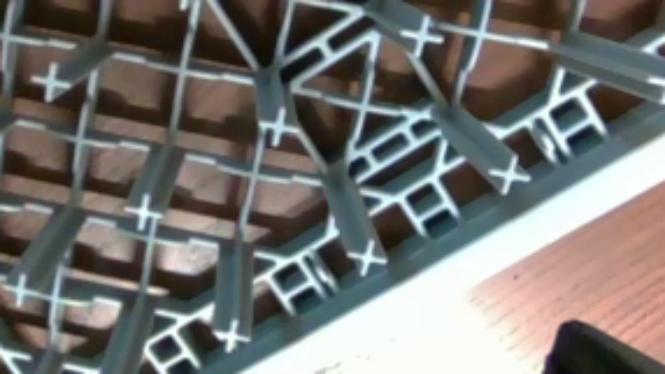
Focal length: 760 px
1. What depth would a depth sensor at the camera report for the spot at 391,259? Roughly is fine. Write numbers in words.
Fourteen inches
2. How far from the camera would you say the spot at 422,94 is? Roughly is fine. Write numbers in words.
Thirteen inches
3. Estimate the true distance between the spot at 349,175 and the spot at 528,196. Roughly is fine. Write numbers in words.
Three inches
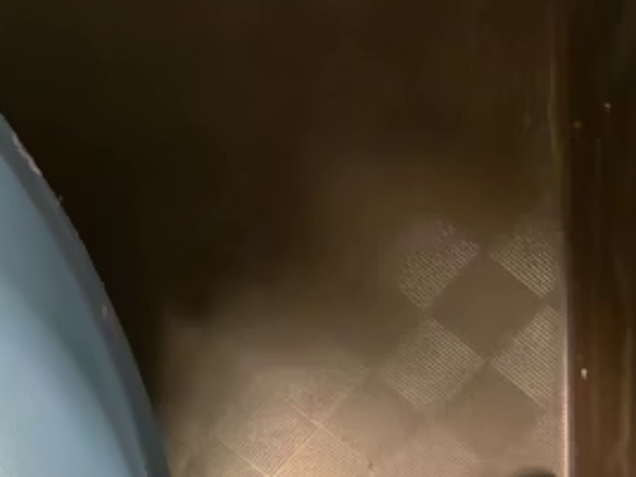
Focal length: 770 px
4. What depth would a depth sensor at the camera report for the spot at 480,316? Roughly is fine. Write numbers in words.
Five inches
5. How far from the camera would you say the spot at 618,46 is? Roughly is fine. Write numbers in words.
Five inches
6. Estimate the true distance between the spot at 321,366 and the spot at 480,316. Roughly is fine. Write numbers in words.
One inch
